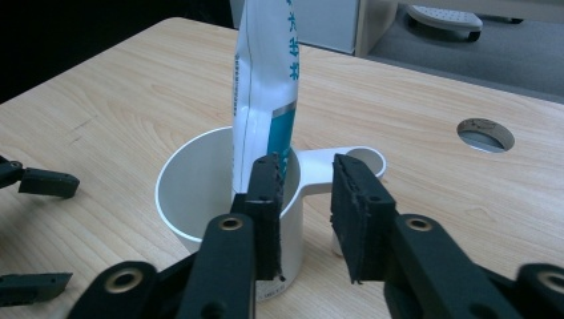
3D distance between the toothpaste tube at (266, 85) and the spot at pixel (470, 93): 294 millimeters
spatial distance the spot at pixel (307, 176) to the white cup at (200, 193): 79 millimeters
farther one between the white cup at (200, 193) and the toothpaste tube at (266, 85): the white cup
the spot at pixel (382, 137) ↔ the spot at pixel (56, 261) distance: 308 millimeters
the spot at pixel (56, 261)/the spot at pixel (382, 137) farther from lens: the spot at pixel (382, 137)
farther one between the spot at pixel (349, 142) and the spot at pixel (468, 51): the spot at pixel (468, 51)
